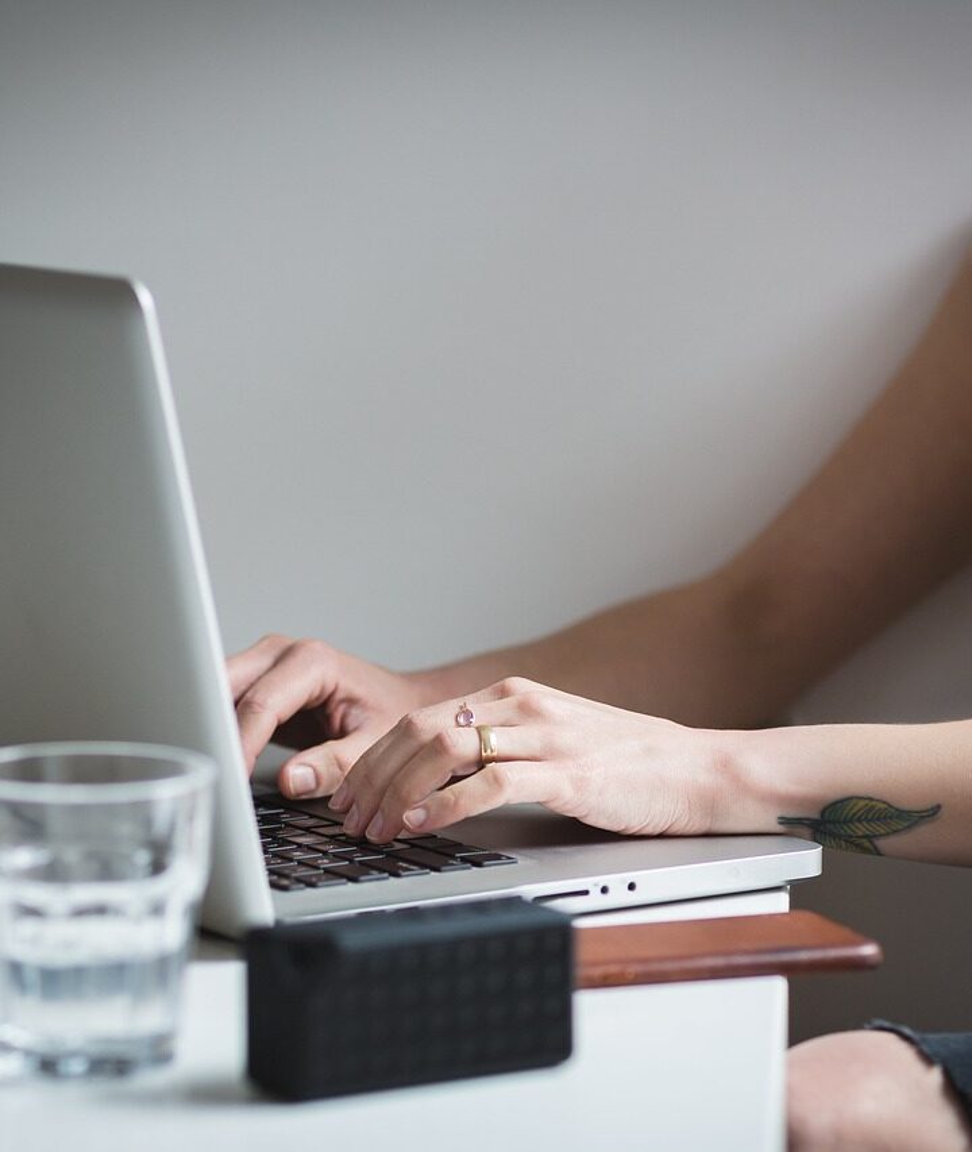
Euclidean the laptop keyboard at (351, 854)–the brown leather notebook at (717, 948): 241 mm
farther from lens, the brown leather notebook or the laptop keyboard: the laptop keyboard
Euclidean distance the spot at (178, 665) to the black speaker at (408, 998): 169 mm
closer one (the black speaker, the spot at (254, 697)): the black speaker
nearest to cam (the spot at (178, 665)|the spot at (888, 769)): the spot at (178, 665)
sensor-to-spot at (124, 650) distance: 971 mm
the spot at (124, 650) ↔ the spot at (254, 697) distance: 379 mm
